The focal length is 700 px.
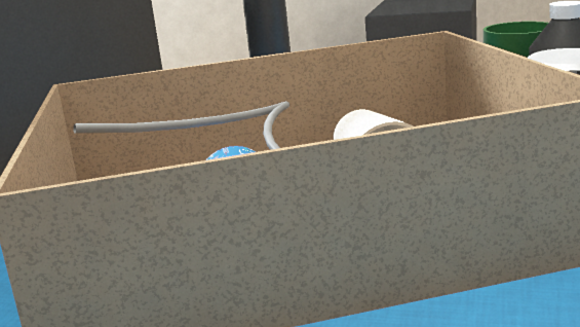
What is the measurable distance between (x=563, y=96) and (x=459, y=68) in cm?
18.6

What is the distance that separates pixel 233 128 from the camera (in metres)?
0.71

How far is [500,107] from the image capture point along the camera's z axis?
62.6 centimetres

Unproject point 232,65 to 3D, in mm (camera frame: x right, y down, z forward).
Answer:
(-57, -97, 690)

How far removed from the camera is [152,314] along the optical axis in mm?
429

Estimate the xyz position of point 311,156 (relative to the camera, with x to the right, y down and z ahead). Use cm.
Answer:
(1.3, -0.4, 41.8)

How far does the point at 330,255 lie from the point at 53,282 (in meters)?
0.17

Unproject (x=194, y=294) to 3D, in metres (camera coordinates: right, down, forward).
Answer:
(-0.059, 0.080, 0.431)

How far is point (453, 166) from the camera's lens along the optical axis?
1.439 ft

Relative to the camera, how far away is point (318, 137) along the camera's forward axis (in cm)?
73.2

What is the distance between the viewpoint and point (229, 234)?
423mm

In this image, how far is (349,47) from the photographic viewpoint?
708 mm

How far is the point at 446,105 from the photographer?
74.9 cm

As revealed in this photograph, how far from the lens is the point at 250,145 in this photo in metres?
0.72

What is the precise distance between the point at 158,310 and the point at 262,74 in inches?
12.89
